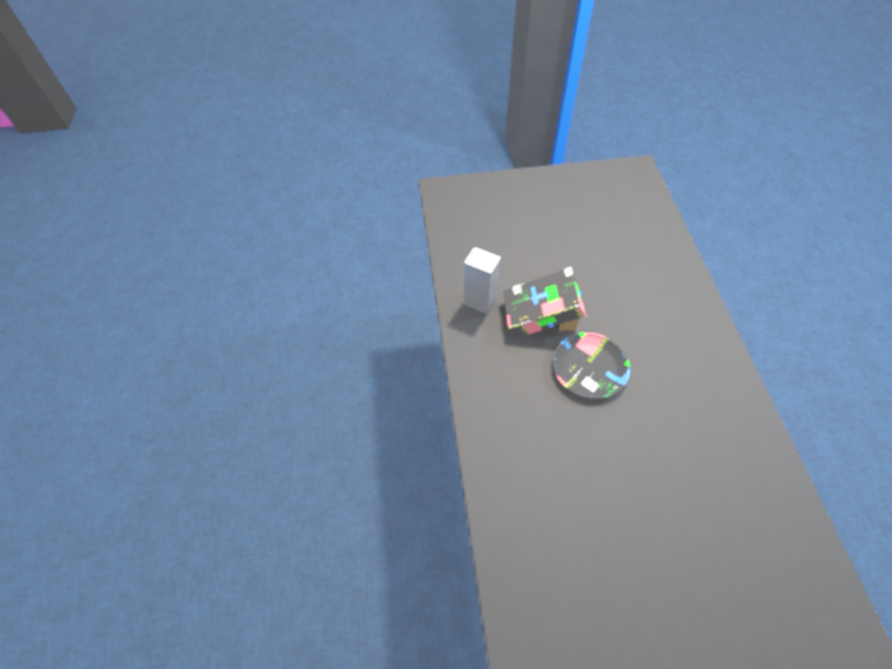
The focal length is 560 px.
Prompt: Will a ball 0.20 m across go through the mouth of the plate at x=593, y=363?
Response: No

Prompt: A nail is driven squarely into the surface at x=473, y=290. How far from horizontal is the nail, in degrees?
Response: 0°

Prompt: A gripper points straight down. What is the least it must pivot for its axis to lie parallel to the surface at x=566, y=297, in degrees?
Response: 65°

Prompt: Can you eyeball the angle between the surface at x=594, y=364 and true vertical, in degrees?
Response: 90°

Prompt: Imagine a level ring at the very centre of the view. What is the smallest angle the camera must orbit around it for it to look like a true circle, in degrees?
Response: 33°

